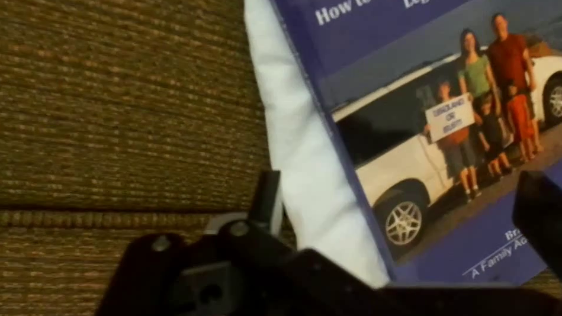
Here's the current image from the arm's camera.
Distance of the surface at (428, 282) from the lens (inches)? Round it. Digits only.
8
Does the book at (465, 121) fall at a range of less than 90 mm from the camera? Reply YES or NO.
NO.
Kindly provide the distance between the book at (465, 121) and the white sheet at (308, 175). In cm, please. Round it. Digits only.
7
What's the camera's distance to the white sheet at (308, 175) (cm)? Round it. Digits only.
17
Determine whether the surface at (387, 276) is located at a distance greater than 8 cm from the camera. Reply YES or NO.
YES.
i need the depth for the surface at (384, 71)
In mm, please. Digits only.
162
